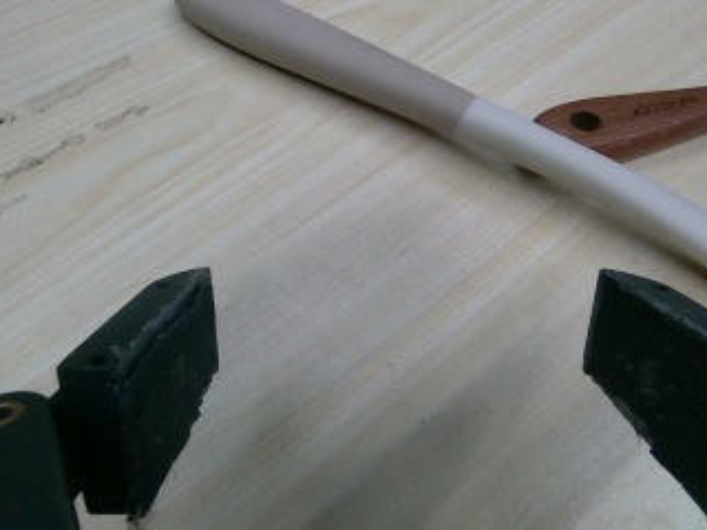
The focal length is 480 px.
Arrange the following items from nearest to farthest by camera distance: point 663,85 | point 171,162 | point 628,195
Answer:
point 628,195
point 171,162
point 663,85

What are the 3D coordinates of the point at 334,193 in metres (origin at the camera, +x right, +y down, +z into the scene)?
(-0.006, -0.023, 0.155)

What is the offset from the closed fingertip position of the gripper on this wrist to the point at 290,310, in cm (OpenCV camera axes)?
(-2.9, 0.5, 2.3)

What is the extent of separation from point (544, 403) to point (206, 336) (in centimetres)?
8.9

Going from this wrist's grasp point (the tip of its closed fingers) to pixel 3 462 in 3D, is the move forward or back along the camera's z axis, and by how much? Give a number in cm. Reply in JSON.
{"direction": "back", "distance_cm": 5.9}

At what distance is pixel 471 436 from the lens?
0.122m

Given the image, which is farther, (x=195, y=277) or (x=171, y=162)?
(x=171, y=162)

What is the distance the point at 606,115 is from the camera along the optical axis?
154mm

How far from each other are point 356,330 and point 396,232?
0.034m

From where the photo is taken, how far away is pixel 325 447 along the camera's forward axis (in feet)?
0.394

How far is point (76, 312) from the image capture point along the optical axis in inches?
5.30

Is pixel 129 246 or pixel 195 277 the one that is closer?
pixel 195 277

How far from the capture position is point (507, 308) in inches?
5.42

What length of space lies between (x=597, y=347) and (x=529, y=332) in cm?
4.2

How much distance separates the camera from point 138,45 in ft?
0.604

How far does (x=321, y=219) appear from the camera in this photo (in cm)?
15.0

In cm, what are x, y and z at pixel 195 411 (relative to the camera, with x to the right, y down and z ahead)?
(-2.8, 2.6, 8.6)

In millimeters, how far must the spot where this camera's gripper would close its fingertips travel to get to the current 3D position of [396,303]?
25

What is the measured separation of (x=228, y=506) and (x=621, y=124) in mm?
160

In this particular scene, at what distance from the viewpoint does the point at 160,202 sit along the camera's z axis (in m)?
0.152

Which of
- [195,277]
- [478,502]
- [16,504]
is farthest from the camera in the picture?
[478,502]

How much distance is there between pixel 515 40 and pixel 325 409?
16.1 cm

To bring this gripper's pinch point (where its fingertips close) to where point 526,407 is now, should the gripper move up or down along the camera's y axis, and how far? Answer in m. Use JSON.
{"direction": "down", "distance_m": 0.030}

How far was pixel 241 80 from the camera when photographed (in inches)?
6.95

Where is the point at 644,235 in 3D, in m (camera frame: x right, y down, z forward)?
(0.092, -0.009, 0.150)

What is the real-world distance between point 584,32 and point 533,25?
0.83 inches

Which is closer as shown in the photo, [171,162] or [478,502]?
[478,502]
